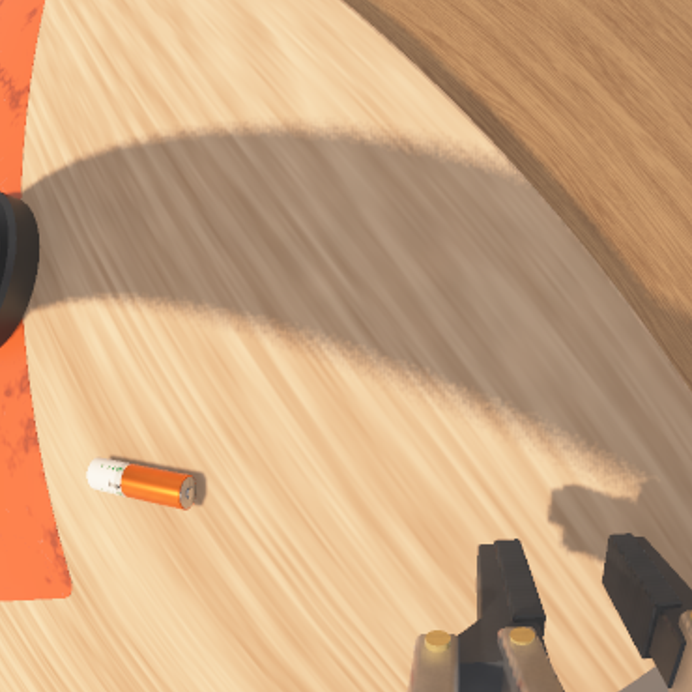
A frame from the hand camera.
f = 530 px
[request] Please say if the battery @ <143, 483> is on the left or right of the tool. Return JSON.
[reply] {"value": "left"}
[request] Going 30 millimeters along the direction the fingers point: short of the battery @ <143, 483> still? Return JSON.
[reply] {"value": true}
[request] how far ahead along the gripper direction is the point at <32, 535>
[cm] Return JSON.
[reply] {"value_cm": 7.6}
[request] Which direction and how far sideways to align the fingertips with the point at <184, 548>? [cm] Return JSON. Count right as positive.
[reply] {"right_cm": -13.7}
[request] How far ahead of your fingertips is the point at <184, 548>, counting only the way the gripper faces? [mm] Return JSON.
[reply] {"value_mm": 67}
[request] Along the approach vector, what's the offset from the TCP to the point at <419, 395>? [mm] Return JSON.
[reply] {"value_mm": 72}
